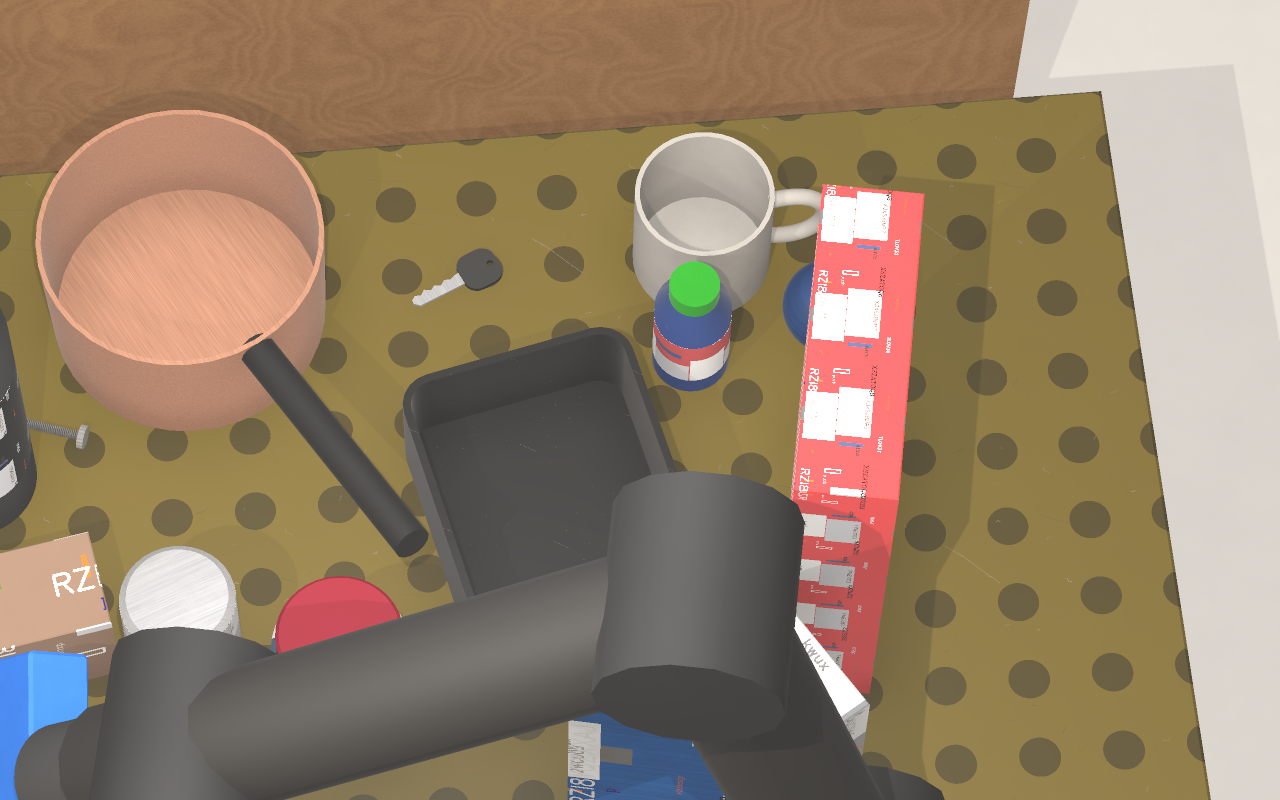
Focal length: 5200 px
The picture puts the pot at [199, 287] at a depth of 3.15 meters.
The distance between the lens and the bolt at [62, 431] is 3.10 meters.
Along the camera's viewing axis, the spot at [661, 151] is 3.11 meters out.
